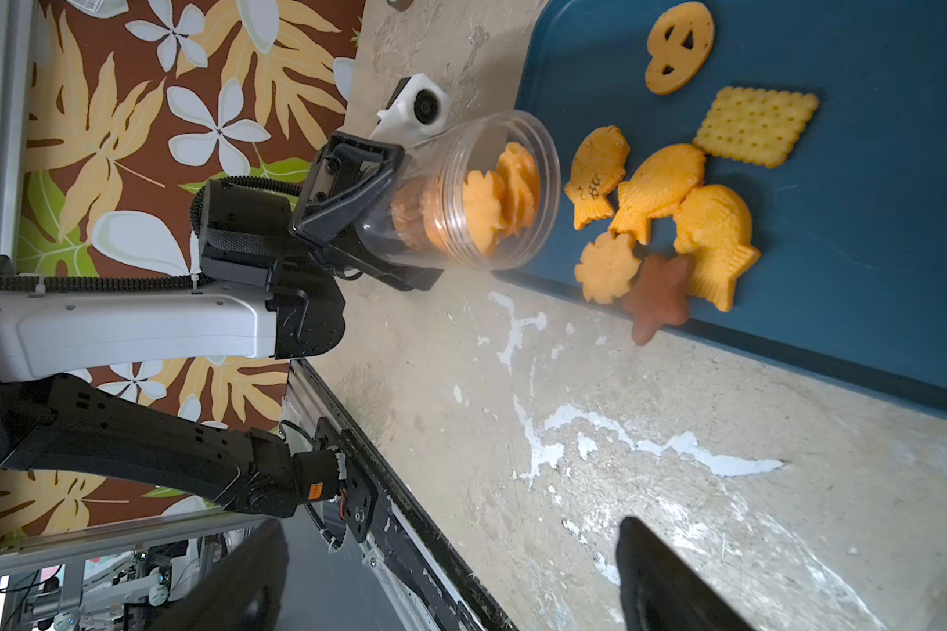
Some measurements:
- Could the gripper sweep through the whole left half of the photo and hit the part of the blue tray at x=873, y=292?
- No
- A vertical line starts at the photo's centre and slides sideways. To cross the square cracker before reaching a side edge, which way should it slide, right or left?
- Right
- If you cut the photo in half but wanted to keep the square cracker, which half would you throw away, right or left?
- Left
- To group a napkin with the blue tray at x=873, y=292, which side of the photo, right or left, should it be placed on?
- Right
